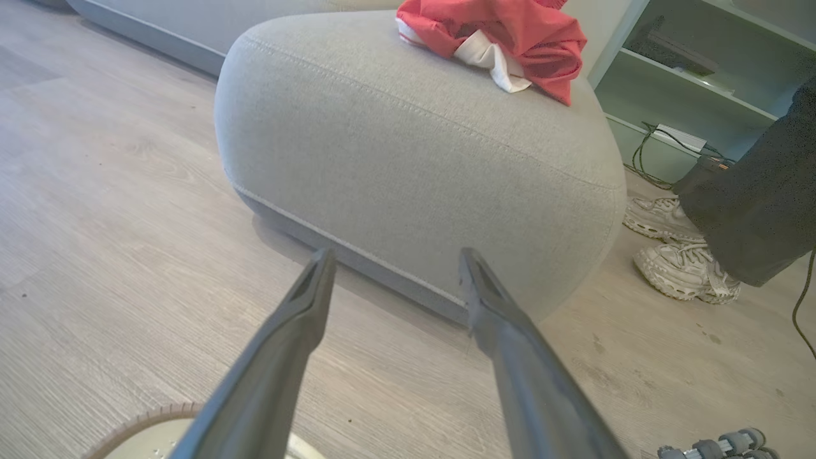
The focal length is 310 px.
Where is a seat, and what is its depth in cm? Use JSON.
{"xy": [396, 147], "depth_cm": 36.4}
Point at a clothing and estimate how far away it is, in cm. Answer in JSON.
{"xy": [510, 31], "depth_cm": 36.0}
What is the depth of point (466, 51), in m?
0.385
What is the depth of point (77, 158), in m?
0.608
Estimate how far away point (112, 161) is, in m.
0.629
